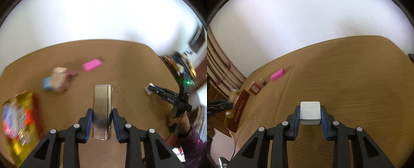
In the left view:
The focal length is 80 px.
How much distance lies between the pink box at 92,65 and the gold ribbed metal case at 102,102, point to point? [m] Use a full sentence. distance from the pink box at 92,65 to the gold ribbed metal case at 102,102 is roughly 0.222 m
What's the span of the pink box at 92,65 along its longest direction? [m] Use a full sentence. A ruler laid along the pink box at 92,65 would read about 0.080 m.
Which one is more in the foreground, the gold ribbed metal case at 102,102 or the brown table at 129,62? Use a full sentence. Between the gold ribbed metal case at 102,102 and the brown table at 129,62, the one that comes first in depth is the gold ribbed metal case.
